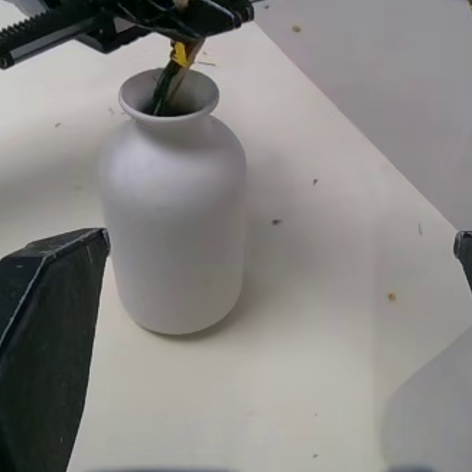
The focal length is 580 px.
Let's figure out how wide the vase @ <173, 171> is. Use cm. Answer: 6.7
